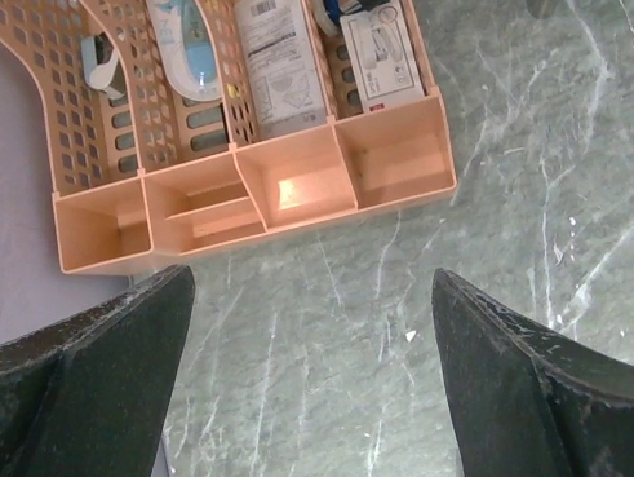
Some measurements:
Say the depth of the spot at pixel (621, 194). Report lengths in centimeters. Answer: I'd say 41.3 centimeters.
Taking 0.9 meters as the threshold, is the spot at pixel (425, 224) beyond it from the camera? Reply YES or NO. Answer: NO
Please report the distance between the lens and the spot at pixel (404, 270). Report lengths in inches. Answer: The camera is 17.6 inches from the spot at pixel (404, 270).
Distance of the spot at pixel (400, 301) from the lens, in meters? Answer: The depth is 0.444 meters.
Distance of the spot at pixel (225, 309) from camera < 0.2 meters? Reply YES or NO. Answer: NO
